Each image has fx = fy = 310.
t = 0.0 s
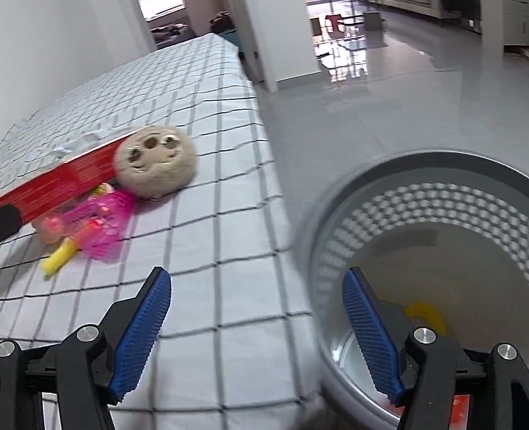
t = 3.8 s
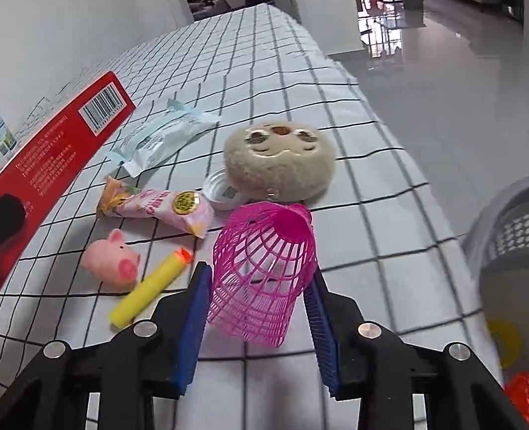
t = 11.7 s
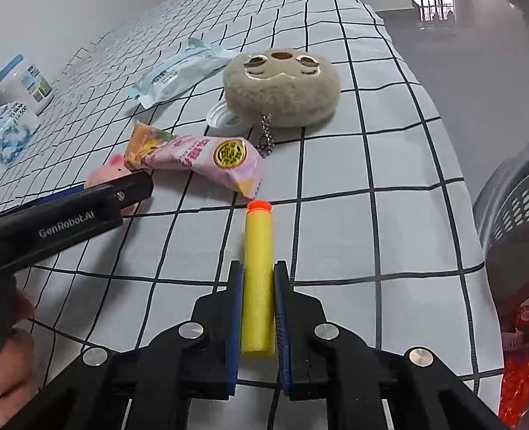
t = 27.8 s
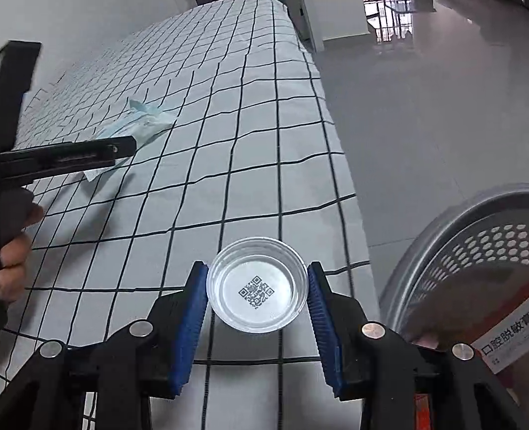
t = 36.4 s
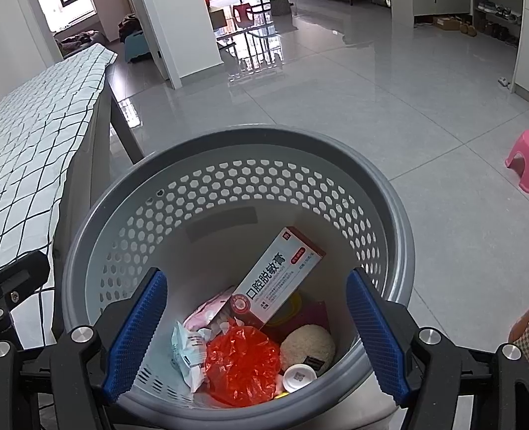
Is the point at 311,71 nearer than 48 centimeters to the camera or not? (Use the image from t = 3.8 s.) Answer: Yep
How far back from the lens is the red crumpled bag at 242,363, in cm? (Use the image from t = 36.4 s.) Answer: 27.9
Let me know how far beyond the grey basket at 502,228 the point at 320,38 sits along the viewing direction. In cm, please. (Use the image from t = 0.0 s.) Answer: 296.9
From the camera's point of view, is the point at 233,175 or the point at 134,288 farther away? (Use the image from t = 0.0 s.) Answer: point at 233,175
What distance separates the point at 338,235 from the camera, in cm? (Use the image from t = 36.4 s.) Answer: 29.6
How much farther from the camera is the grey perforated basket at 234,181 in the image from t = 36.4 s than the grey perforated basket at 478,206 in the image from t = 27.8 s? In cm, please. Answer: 15.0
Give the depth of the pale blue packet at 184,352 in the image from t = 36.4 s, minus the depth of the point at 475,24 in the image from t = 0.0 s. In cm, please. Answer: -232.6
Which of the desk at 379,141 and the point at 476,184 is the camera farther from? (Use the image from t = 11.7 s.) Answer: point at 476,184
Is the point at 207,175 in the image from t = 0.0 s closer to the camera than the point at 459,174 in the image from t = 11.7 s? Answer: Nope
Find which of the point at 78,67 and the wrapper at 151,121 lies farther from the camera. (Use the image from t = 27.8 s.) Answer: point at 78,67
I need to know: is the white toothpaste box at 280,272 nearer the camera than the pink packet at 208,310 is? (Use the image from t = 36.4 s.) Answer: Yep
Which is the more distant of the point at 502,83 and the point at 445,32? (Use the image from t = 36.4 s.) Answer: point at 445,32
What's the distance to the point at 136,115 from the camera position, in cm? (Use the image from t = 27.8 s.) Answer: 30.1
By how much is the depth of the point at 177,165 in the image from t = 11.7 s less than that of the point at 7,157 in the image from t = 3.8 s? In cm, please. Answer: 31.3
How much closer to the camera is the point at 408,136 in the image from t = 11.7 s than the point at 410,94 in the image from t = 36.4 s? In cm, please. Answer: 143.2
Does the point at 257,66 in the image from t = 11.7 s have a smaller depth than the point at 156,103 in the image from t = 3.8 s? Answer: Yep
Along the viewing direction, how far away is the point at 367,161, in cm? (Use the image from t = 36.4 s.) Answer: 22.8
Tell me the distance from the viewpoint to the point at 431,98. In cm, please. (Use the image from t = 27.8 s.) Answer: 134.9
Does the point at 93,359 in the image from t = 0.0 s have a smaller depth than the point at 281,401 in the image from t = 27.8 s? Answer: Yep
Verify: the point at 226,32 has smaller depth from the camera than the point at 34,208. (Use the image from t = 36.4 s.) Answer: Nope
